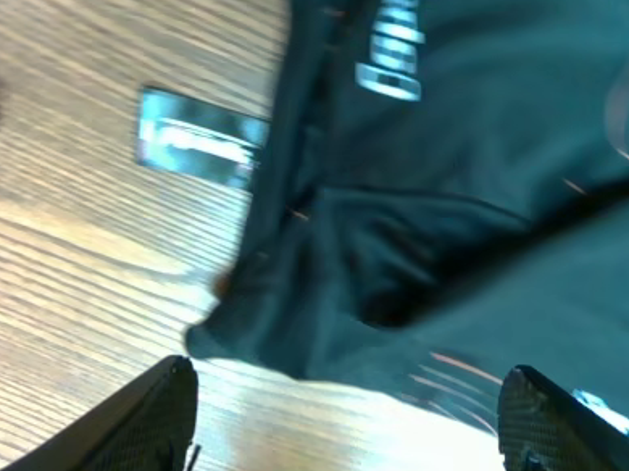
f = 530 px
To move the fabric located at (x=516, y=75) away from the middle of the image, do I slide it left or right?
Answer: Right.
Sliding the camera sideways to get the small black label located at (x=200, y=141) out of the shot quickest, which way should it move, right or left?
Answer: Right.
